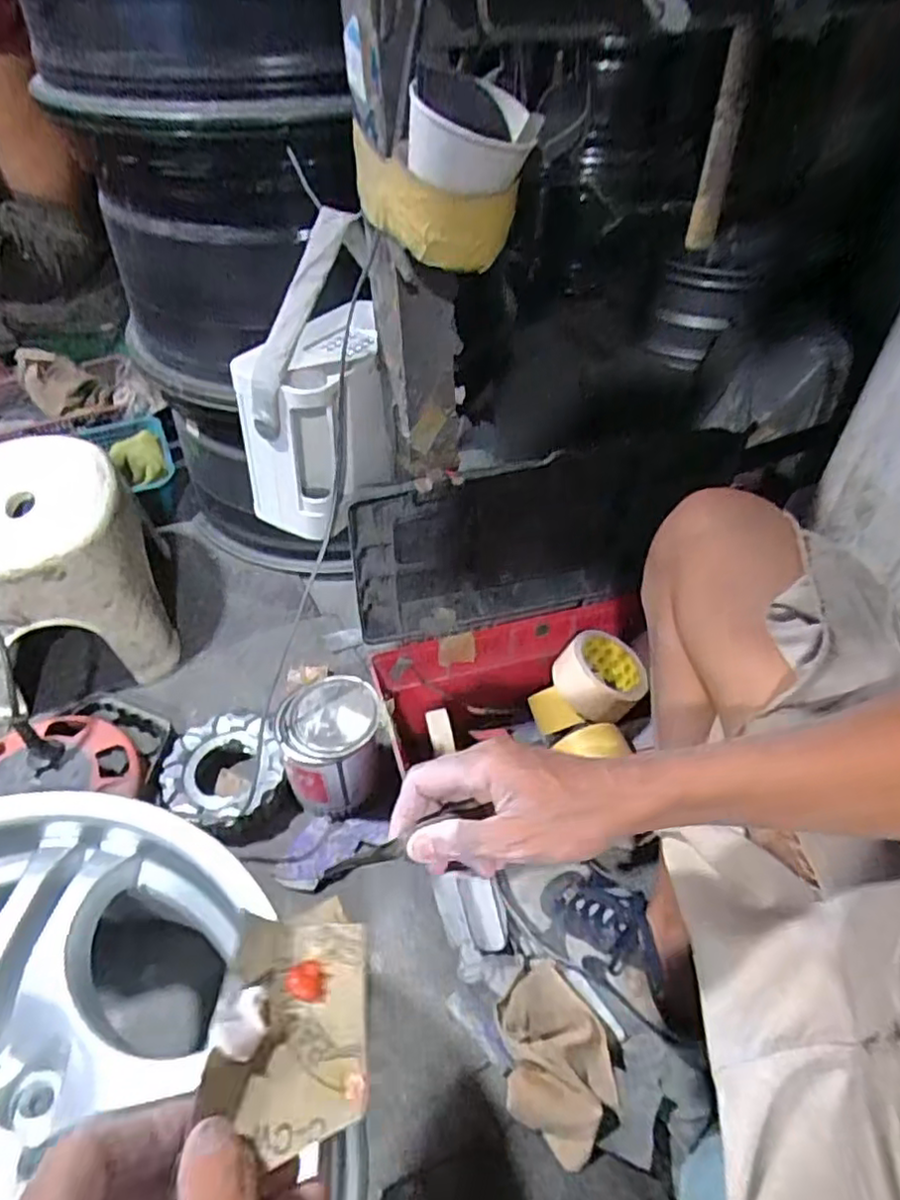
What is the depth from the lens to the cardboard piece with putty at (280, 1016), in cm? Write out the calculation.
Edges: (273, 921), (273, 1170)
True size parallel to the image plane ≈ 9.4 cm
Size in the image = 1170 - 921 = 249 px
Focal length ≈ 660 px
Depth = focal length × true size / size in the image = 660 × 9.4 / 249 = 24.9 cm
